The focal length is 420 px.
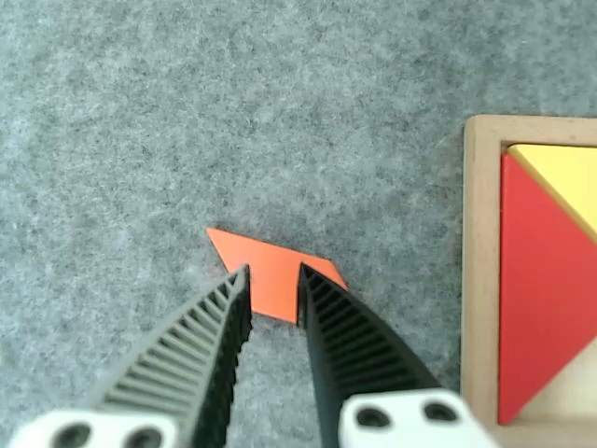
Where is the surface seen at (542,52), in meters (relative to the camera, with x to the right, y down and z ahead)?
(0.089, -0.064, 0.152)

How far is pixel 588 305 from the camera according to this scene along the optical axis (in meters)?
0.14

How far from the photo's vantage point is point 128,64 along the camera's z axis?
158 mm

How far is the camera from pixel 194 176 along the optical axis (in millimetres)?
154

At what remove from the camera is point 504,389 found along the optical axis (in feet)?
0.45

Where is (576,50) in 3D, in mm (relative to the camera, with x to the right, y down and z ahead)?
(101, -65, 151)

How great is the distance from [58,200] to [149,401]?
0.352ft

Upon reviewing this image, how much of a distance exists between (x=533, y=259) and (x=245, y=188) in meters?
0.10

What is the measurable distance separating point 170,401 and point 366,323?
45mm

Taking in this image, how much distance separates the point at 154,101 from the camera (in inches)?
6.16

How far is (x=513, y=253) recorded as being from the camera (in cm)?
13.9

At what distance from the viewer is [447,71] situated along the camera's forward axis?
15.3cm

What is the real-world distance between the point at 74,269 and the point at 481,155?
0.15m

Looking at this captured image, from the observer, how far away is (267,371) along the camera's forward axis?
0.487ft

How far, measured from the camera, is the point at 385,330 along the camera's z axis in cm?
9.3

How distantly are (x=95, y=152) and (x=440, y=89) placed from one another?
0.13m

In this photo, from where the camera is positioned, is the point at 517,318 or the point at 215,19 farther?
the point at 215,19

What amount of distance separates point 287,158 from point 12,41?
11.5 cm

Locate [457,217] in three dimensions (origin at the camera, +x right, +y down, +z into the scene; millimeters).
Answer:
(57, -5, 149)
